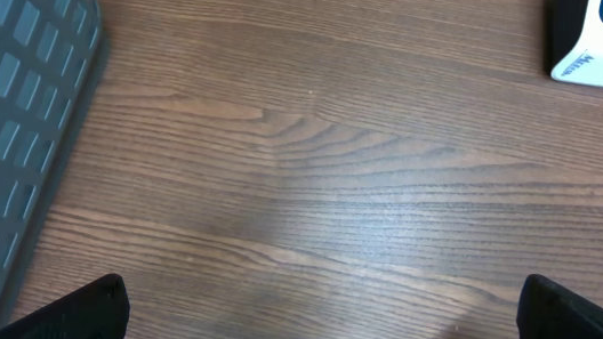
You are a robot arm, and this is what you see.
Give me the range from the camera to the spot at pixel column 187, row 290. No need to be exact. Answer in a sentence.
It's roughly 32 cm from the lens.
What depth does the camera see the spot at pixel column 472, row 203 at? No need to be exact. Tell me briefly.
About 34 cm from the camera.
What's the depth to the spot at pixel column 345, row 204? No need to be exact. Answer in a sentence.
Its depth is about 34 cm.
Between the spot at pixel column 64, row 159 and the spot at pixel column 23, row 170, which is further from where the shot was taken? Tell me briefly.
Looks like the spot at pixel column 64, row 159.
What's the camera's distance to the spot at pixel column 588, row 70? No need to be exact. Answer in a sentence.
The depth is 34 cm.
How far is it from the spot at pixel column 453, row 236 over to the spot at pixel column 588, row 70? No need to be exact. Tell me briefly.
Roughly 21 cm in a straight line.
